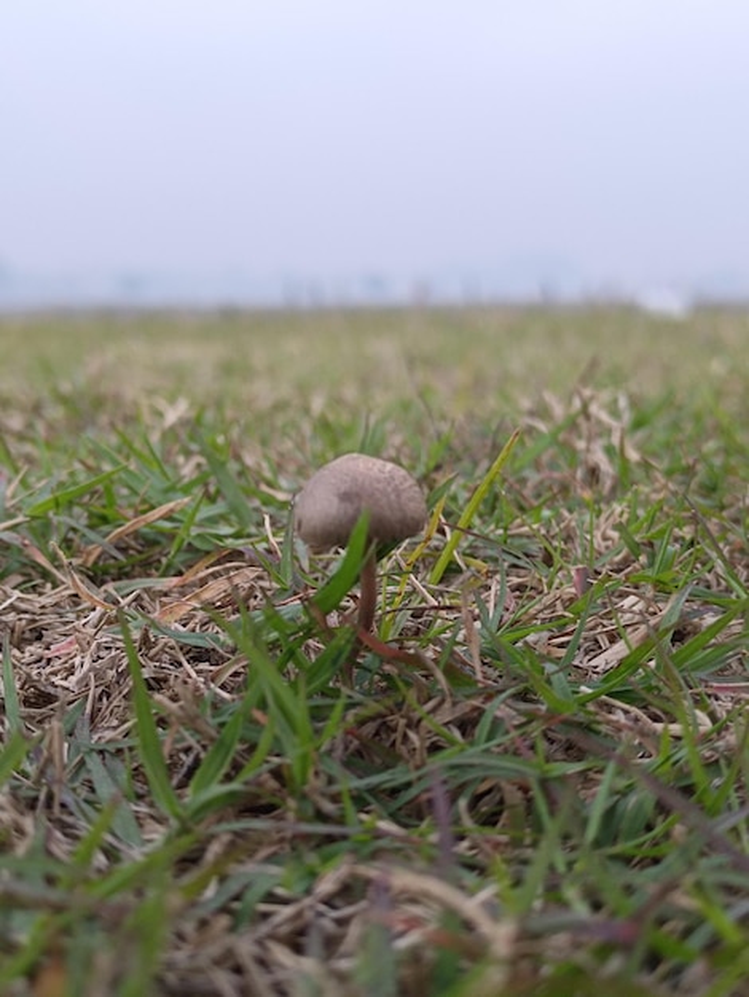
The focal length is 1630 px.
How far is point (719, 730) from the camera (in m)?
0.303
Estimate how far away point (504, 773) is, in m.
0.289
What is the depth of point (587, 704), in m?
0.314
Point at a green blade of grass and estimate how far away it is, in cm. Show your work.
Position in the image: (149, 731)
Opposite edges: (120, 612), (169, 816)
Size in pixels = sqrt((169 - 120)^2 + (816 - 612)^2) = 210 px
Physical size ≈ 3.7 cm
Depth = focal length * physical size / size in pixels = 1630 * 3.7 / 210 = 28.7 cm
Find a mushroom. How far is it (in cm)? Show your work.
Position in the image: (354, 500)
Opposite edges: (354, 454), (370, 629)
Size in pixels = sqrt((370 - 354)^2 + (629 - 454)^2) = 176 px
Physical size ≈ 3.2 cm
Depth = focal length * physical size / size in pixels = 1630 * 3.2 / 176 = 29.6 cm
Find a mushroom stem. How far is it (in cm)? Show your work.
Position in the image: (368, 590)
Opposite edges: (365, 629), (373, 543)
Size in pixels = sqrt((373 - 365)^2 + (629 - 543)^2) = 86 px
Physical size ≈ 1.6 cm
Depth = focal length * physical size / size in pixels = 1630 * 1.6 / 86 = 30.3 cm
